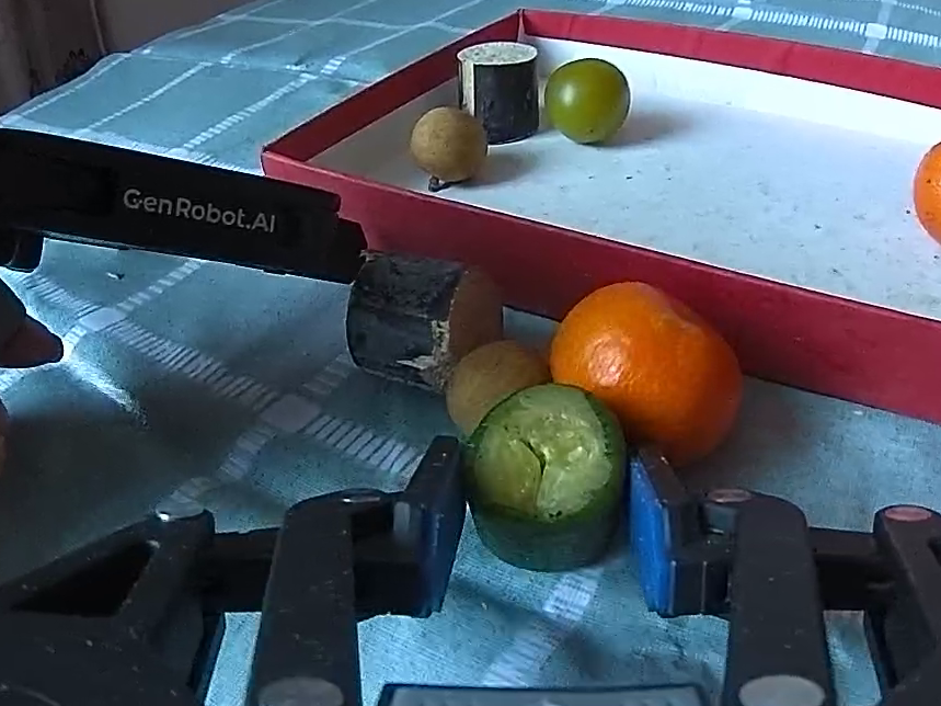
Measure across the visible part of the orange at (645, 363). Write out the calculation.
Actual size ≈ 4.3 cm
Edges: (574, 306), (729, 430)
Apparent size = √((729 − 574)² + (430 − 306)²) = 198 px
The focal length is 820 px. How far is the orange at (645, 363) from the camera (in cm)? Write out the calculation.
Depth = focal length × actual size ÷ apparent size = 820 × 4.3 ÷ 198 = 17.8 cm
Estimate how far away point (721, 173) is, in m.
0.302
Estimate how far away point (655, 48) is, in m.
0.369
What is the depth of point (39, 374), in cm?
21.4
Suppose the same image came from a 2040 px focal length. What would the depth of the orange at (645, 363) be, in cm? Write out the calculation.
Depth = focal length × actual size ÷ apparent size = 2040 × 4.3 ÷ 198 = 44.3 cm
